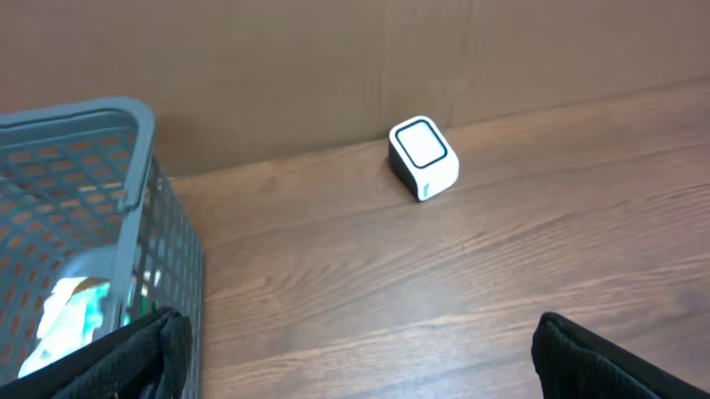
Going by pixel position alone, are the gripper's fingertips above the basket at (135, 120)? No
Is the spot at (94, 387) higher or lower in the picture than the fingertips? Lower
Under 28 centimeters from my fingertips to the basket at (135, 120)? No
